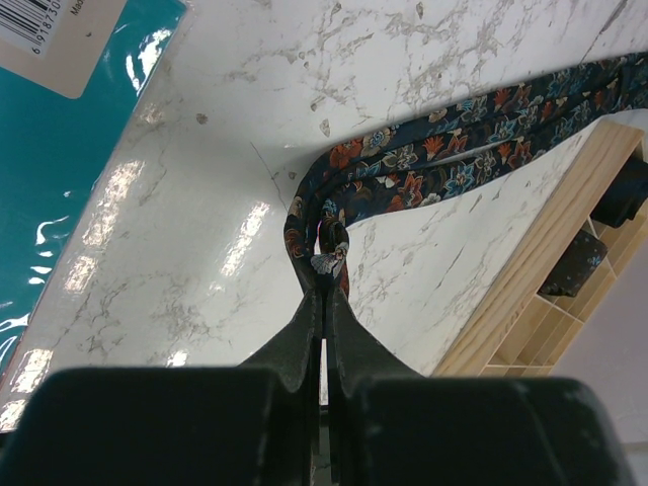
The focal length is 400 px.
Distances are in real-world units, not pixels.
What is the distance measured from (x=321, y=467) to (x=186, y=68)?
0.16m

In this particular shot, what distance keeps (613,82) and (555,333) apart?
16.80 inches

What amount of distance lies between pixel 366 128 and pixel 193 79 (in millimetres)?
113

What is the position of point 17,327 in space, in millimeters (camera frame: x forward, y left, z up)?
(139, 110, -29)

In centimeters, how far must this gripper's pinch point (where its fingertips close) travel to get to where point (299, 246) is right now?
2.8

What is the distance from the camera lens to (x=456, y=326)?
508mm

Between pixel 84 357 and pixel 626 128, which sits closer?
pixel 84 357

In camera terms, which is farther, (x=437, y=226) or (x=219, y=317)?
(x=437, y=226)

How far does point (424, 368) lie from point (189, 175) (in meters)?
0.42

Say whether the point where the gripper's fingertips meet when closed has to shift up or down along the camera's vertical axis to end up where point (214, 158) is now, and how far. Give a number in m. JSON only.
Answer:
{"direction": "up", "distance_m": 0.062}

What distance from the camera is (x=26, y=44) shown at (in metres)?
0.10

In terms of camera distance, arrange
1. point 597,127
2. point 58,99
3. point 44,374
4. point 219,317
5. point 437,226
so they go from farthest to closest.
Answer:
point 597,127, point 437,226, point 219,317, point 44,374, point 58,99

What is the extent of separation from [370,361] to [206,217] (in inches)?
6.16

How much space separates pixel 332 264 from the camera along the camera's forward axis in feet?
0.49

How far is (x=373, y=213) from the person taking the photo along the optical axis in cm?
27.8

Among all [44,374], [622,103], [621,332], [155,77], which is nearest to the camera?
[155,77]

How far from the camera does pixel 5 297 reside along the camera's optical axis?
0.13 meters

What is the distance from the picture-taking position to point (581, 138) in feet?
1.55

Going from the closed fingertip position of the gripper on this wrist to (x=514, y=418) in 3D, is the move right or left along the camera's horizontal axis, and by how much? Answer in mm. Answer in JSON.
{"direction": "right", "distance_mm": 16}

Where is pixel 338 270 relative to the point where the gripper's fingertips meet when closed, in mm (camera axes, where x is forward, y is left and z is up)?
(1, -5, 9)

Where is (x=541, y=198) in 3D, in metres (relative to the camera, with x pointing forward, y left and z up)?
(0.482, -0.259, 0.056)

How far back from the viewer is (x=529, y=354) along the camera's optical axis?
0.63m

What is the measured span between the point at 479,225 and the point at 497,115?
0.405ft

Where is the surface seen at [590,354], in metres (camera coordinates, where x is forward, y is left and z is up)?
(0.797, -0.530, -0.223)

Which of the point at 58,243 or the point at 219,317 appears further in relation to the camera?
the point at 219,317

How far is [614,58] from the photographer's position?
0.42m

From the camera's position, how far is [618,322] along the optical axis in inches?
30.74
